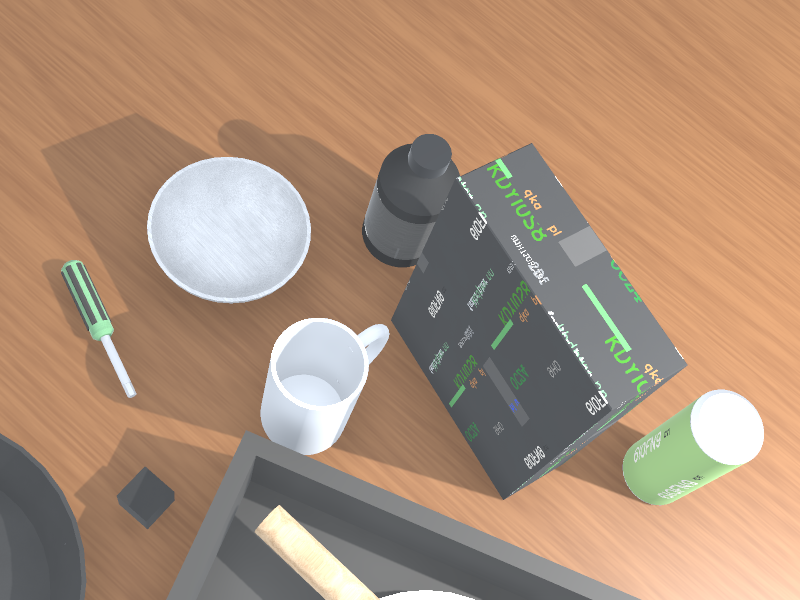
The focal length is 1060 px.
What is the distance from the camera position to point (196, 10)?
3.069 feet

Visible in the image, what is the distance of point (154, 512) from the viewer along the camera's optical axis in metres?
0.734

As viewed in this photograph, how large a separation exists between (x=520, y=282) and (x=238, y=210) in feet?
1.031

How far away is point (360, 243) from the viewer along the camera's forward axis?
87.4 cm

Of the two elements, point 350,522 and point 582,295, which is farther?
point 350,522

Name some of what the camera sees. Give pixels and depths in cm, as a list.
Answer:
- bowl (229,229): 85.4 cm
- mug (316,379): 81.7 cm

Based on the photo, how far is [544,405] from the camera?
2.213ft

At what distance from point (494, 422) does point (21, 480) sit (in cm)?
33.0

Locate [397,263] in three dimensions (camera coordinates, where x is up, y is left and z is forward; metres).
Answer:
(0.030, 0.002, 0.866)

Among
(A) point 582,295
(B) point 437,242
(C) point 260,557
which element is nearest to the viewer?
(A) point 582,295

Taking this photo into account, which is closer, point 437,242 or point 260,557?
point 437,242

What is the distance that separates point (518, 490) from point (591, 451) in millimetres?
74

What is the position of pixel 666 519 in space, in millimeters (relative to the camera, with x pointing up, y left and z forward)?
(-171, -207, 828)

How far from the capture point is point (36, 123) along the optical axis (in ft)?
2.837

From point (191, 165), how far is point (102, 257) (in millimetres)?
100

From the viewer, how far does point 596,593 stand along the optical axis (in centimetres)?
71.8

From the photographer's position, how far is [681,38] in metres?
1.023

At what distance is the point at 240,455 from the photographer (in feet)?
2.336
